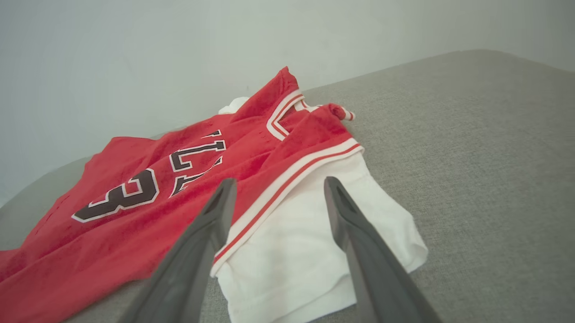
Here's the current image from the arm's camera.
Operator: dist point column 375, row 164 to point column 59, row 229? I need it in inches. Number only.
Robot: 12.2
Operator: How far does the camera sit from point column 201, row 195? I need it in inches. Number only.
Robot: 8.2
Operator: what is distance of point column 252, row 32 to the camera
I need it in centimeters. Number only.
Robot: 50.4
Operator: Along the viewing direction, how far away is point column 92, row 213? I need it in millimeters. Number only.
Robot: 215
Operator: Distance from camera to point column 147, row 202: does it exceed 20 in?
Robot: No
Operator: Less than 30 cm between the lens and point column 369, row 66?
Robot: No
